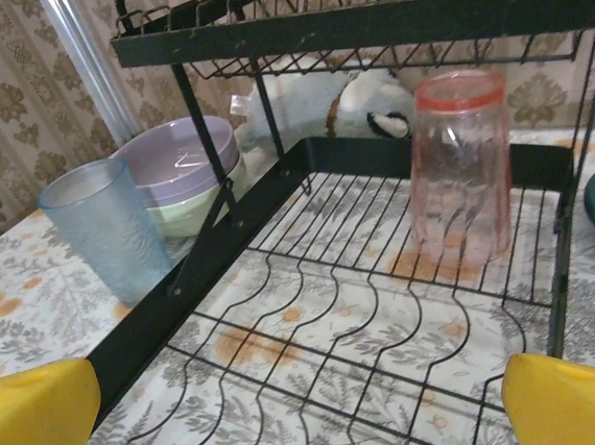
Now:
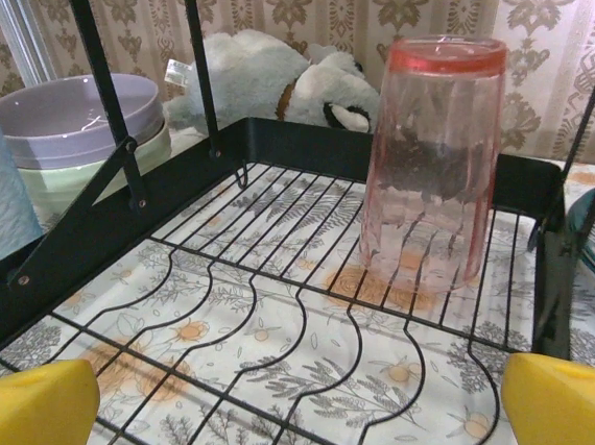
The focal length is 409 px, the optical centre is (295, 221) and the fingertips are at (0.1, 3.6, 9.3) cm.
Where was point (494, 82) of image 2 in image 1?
[496, 111]
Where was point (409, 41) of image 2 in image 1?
[430, 81]
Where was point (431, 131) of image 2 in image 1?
[454, 151]
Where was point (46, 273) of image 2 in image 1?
[188, 284]
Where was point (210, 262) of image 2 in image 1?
[298, 261]
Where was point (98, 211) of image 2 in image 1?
[213, 235]
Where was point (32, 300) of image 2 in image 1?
[181, 305]
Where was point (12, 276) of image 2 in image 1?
[170, 290]
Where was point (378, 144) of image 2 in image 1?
[416, 161]
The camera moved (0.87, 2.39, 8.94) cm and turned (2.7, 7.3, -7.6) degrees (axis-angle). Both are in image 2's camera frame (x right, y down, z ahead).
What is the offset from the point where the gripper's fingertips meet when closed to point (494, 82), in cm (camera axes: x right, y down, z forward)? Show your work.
Match in image 1: (496, 111)
Lens distortion: small
Corrected for the turn = (496, 111) rotated by (-2.7, -7.3, 7.6) degrees = (444, 159)
Disparity in y = 159 - 82 = 77 px
Pixels from centre = 159 - 221 = -62 px
Depth = (focal length × move down - pixels from centre × move ahead) / disparity = (409 × 2.39 - (-62) × 8.94) / 77 = (977.51 - (-554.28)) / 77 = 1531.79 / 77 = 19.9 cm
Right of the camera = (x - centre x) × depth / focal length = (494 - 295) × 19.9 / 409 = 9.7 cm
Down from the camera = (y - centre y) × depth / focal length = (82 - 221) × 19.9 / 409 = -6.8 cm
From the fingertips = (right, down, depth) - fingertips = (9.7, -6.8, 19.9) - (0.1, 3.6, 9.3) = (9.6, -10.4, 10.6) cm
Between the fingers? no
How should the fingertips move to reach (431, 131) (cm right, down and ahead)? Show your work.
Match in image 1: (454, 151)
Lens distortion: small
Corrected for the turn = (454, 151) rotated by (-2.7, -7.3, 7.6) degrees = (402, 190)
Disparity in y = 190 - 131 = 59 px
Pixels from centre = 190 - 221 = -31 px
Depth = (focal length × move down - pixels from centre × move ahead) / disparity = (409 × 2.39 - (-31) × 8.94) / 59 = (977.51 - (-277.14)) / 59 = 1254.65 / 59 = 21.3 cm
Right of the camera = (x - centre x) × depth / focal length = (431 - 295) × 21.3 / 409 = 7.1 cm
Down from the camera = (y - centre y) × depth / focal length = (131 - 221) × 21.3 / 409 = -4.7 cm
From the fingertips = (right, down, depth) - fingertips = (7.1, -4.7, 21.3) - (0.1, 3.6, 9.3) = (7.0, -8.3, 12.0) cm
Between the fingers? no
